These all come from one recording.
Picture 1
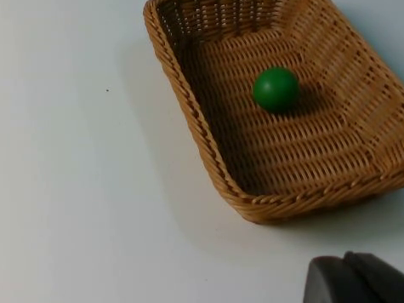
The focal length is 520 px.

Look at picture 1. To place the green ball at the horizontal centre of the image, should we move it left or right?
Left.
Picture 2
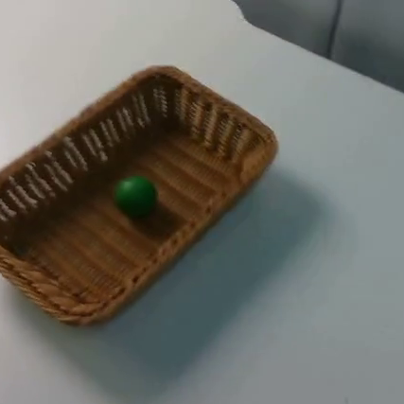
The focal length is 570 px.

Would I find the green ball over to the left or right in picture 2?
Left.
